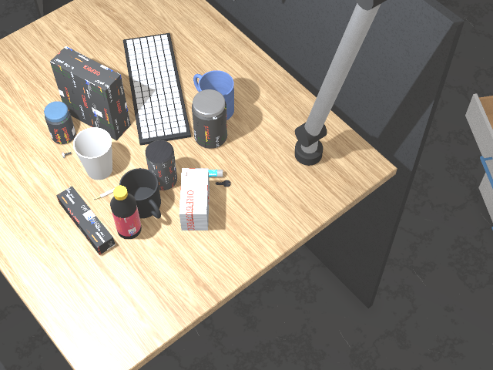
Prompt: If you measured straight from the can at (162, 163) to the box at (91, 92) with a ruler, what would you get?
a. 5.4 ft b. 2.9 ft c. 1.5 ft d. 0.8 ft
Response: d

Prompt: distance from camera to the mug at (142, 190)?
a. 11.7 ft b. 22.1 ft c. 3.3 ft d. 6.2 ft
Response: d

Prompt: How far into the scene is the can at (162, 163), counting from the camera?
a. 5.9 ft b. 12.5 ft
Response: a

